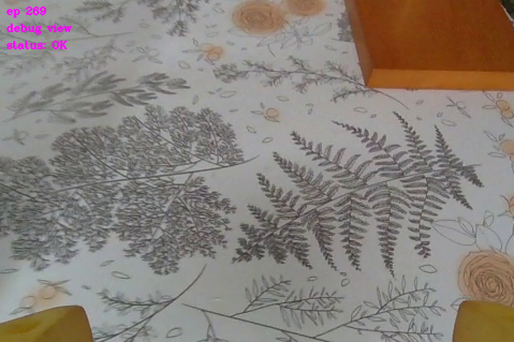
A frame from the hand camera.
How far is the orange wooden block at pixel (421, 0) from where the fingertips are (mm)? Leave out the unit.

299

